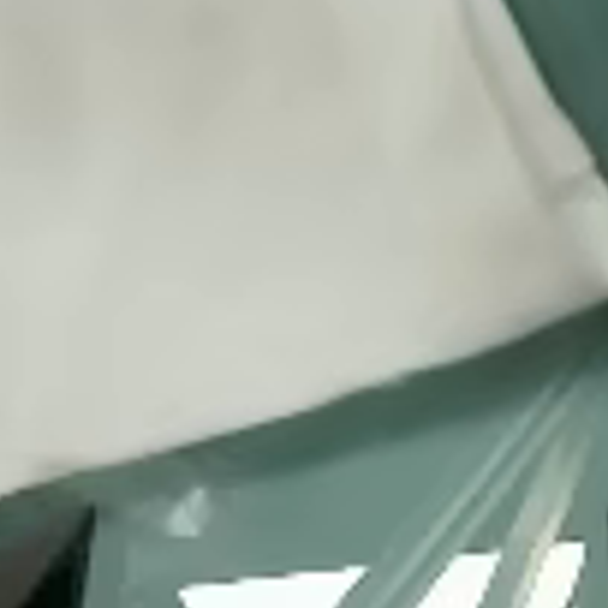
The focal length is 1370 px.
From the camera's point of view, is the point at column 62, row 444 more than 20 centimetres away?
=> yes
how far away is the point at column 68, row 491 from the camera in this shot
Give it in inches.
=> 11.0 inches.
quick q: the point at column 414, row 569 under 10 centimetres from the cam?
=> no
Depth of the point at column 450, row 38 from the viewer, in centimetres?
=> Somewhere near 18.2 centimetres.
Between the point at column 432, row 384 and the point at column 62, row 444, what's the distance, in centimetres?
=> 8.9 centimetres
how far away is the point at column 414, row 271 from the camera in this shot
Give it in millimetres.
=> Maybe 205 millimetres.
